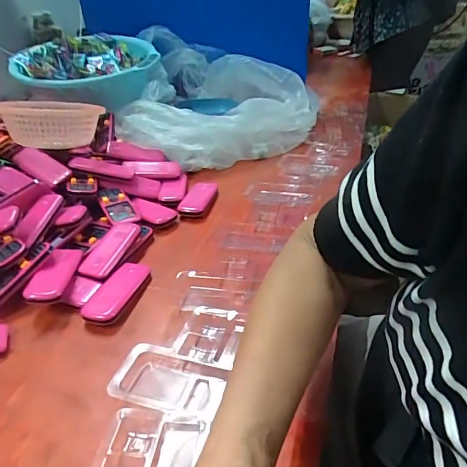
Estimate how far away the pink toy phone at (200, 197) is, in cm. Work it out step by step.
Opposite edges: (211, 182), (187, 216)
True span across the line of sight ≈ 7.0 cm
Span in pixels = √((211 - 187)² + (216 - 182)²) = 42 px
Focal length ≈ 400 px
Depth = focal length × true span / span in pixels = 400 × 7.0 / 42 = 66.7 cm
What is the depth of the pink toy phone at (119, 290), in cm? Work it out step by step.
Opposite edges: (142, 264), (90, 322)
True span across the line of sight ≈ 9.7 cm
Span in pixels = √((142 - 90)² + (322 - 264)²) = 78 px
Depth = focal length × true span / span in pixels = 400 × 9.7 / 78 = 49.7 cm
